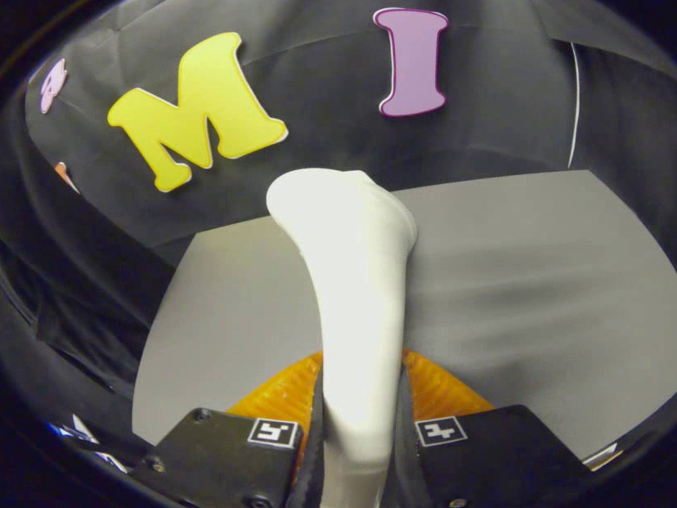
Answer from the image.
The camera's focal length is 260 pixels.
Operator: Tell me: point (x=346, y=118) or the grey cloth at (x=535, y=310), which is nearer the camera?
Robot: the grey cloth at (x=535, y=310)
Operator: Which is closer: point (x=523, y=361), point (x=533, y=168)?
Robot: point (x=523, y=361)
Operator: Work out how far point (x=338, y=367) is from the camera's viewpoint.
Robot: 4.2 in
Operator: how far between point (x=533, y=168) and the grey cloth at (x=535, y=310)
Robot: 24.2 in
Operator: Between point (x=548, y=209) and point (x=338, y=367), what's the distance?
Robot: 8.5 in
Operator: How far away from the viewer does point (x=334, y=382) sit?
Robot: 4.1 in
